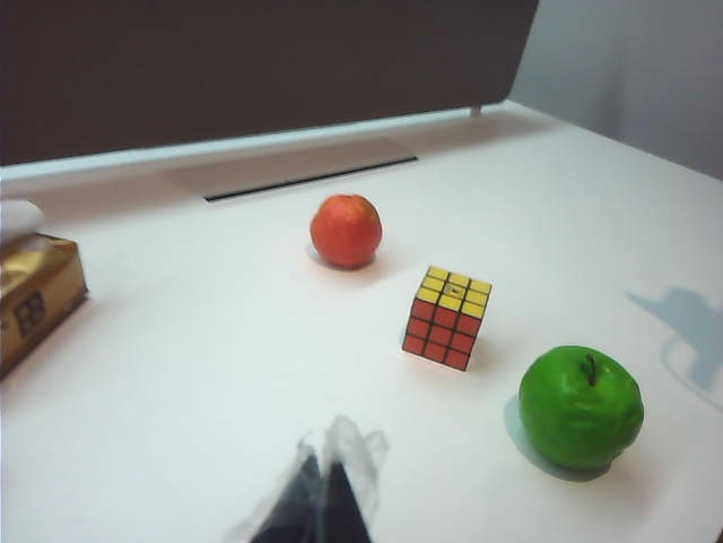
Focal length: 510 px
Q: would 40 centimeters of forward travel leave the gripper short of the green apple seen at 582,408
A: No.
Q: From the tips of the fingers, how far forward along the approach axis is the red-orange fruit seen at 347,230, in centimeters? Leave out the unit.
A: 39.2
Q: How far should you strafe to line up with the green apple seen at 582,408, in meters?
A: right by 0.142
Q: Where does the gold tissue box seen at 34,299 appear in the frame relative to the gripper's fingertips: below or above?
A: Above.
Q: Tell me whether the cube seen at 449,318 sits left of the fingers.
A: No.
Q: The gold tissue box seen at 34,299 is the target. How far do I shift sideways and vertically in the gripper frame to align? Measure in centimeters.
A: left by 23.5; down by 11.7
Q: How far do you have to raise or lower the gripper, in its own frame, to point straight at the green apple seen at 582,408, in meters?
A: down by 0.156
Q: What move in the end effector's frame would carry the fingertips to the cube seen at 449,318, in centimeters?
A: right by 6.9; down by 15.2; forward by 27.8
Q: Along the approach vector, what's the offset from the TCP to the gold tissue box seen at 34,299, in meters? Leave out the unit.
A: 0.248
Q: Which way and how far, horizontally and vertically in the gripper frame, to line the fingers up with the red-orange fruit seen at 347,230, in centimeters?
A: left by 1.8; down by 12.6
